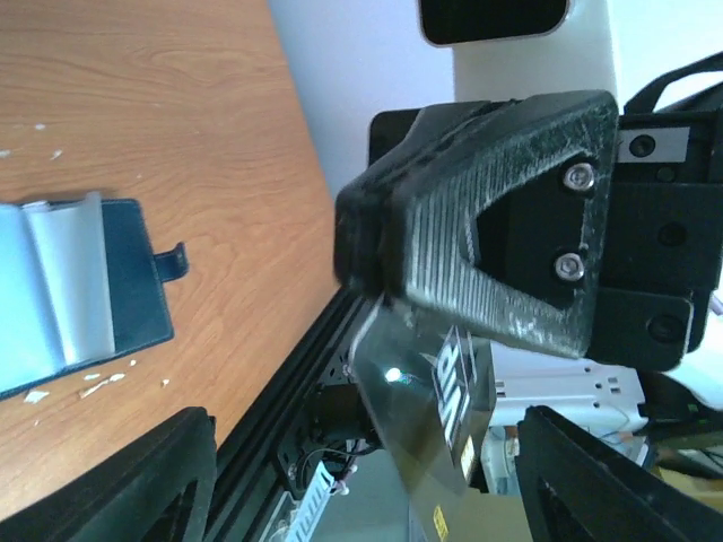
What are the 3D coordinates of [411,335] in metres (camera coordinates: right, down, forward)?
(0.010, 0.012, 0.085)

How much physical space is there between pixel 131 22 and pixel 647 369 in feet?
1.427

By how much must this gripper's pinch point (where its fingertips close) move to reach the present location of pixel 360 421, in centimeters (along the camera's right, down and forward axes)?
(0.2, 12.5, 37.9)

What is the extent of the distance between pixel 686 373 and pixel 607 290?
0.257 meters

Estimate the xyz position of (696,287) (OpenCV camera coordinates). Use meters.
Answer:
(0.086, 0.004, 0.111)

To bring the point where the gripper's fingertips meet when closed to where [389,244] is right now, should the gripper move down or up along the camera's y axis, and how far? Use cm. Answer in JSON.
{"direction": "up", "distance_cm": 3.9}

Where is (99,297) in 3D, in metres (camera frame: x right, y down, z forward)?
(-0.150, 0.015, 0.255)

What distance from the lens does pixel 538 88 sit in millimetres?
129

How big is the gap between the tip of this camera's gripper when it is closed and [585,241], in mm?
68

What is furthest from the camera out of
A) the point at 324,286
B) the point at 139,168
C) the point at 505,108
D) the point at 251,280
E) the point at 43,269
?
the point at 324,286

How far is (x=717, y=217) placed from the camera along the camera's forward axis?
0.107 metres

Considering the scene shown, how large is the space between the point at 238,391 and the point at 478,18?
0.366 meters

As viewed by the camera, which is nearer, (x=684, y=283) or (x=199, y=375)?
(x=684, y=283)

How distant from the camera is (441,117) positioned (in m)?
0.105

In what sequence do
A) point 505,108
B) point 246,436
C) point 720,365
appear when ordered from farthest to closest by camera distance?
1. point 246,436
2. point 720,365
3. point 505,108

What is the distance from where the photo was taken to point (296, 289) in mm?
545

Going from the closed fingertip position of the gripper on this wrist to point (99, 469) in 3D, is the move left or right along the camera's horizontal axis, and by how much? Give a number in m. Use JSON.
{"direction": "left", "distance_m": 0.039}

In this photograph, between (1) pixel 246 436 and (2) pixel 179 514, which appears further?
(1) pixel 246 436

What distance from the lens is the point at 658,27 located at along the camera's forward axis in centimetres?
54.2

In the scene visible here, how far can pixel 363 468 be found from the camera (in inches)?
24.39

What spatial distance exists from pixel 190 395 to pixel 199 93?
28.8 centimetres

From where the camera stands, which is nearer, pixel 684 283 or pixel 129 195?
pixel 684 283

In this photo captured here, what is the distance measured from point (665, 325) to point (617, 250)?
0.023 metres

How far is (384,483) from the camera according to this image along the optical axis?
0.681 metres

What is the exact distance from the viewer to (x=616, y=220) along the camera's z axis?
118 mm

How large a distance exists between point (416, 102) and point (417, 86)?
0.073 feet

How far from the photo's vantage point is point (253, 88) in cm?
53.5
